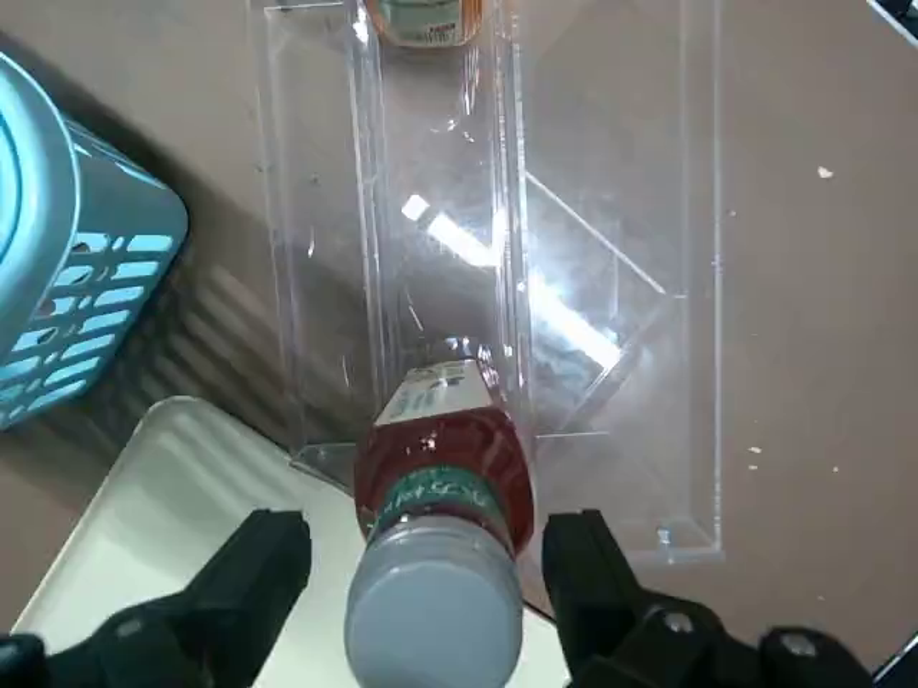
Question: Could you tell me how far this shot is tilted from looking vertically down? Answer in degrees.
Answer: 7

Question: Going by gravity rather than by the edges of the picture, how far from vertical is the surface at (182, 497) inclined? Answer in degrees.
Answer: 90

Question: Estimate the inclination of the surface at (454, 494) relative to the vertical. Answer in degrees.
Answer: 6

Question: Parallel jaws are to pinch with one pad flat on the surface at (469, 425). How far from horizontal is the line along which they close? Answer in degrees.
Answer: 25

